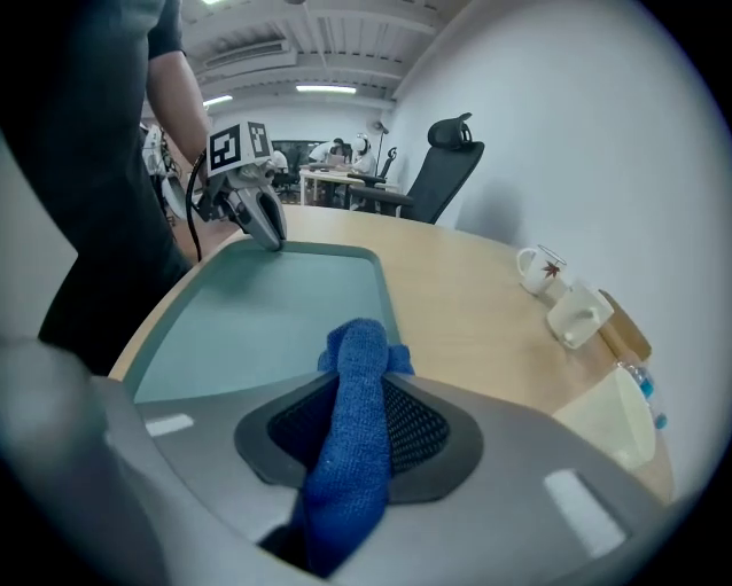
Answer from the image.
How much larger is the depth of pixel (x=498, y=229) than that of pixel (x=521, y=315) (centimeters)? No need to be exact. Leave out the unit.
50
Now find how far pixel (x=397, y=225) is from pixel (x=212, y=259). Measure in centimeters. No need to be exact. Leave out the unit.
42
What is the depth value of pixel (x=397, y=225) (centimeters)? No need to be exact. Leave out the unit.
45
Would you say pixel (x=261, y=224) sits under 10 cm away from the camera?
nope
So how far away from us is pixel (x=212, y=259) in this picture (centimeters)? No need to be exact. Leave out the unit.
20
